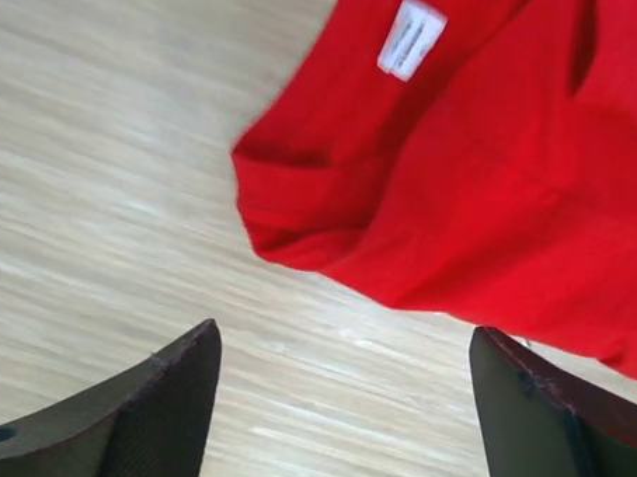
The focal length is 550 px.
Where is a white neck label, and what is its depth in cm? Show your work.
Pixel: (418, 28)
Opposite edges: (393, 74), (428, 5)
Size in pixels = sqrt((428 - 393)^2 + (74 - 5)^2) = 77 px
Physical size: about 2.7 cm
Distance = focal length * physical size / size in pixels = 550 * 2.7 / 77 = 19.3 cm
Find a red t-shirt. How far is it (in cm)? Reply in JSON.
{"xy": [554, 156], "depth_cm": 23.3}
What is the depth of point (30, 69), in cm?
23.0
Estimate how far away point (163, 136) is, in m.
0.239
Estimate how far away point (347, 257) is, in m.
0.242
